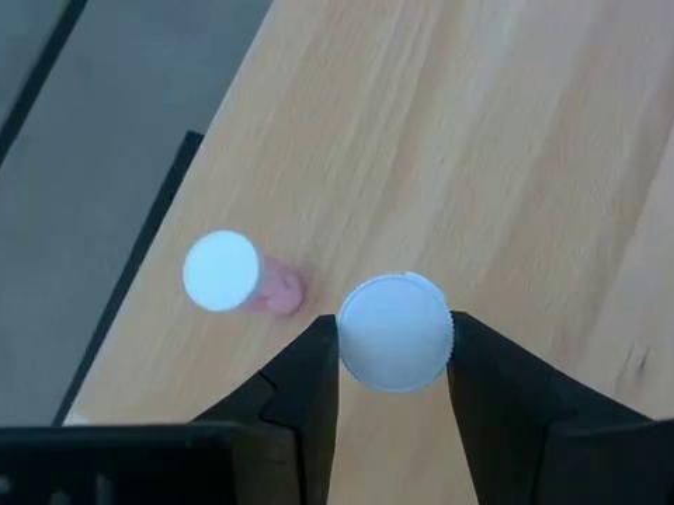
The distance from the camera to the shelf at <511, 156> exceeds that to the white-capped bottle at <395, 333> by 9 centimeters.
The distance from the camera to point <162, 303> exceeds that to point <398, 341> by 11 centimeters.
The distance from the camera to point <157, 153> exceeds that to point <353, 204> by 109 centimeters.
